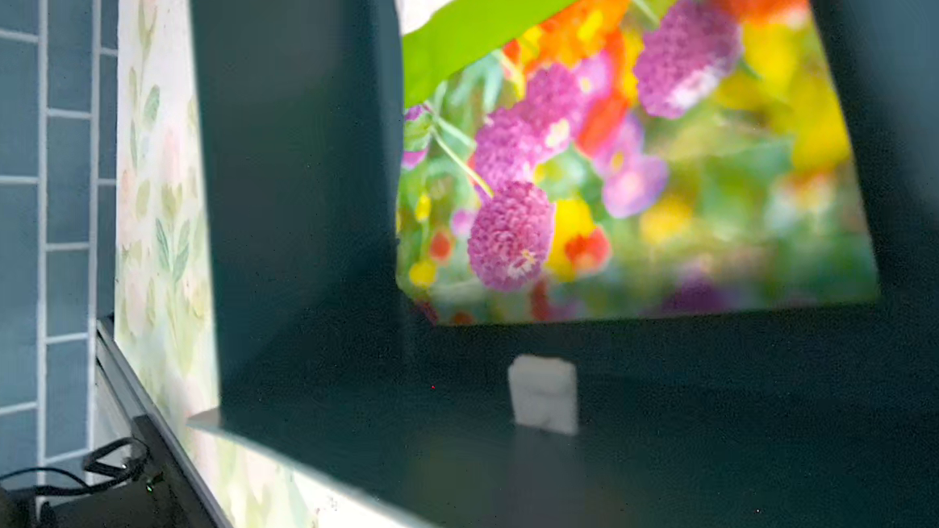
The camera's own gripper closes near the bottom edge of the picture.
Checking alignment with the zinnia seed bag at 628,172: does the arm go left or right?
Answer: Right
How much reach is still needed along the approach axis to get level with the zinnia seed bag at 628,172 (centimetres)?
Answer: 3.2 centimetres
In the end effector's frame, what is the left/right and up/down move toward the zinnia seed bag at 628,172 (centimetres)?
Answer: Right 2.1 centimetres, then up 4.9 centimetres
